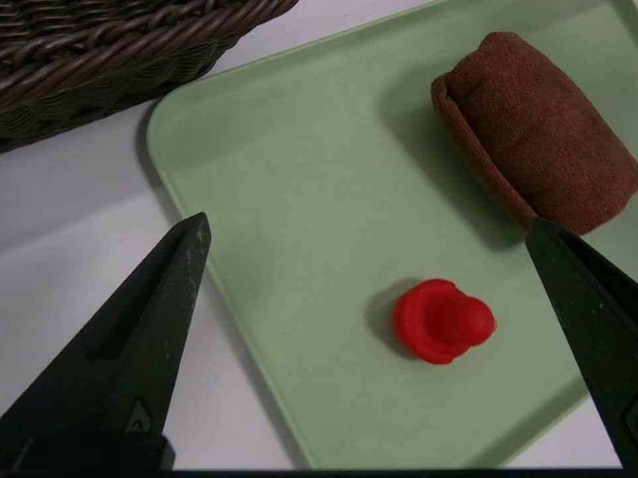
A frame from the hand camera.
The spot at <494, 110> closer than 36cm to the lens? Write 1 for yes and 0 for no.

1

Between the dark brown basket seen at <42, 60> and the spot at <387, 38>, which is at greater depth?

The spot at <387, 38>.

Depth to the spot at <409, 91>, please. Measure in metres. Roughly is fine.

Depth: 0.28m.

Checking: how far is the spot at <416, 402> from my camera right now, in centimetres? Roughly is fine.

Approximately 24cm.

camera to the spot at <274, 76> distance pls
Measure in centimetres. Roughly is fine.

27cm from the camera.

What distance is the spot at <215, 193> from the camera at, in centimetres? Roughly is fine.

The camera is 24cm from the spot at <215, 193>.

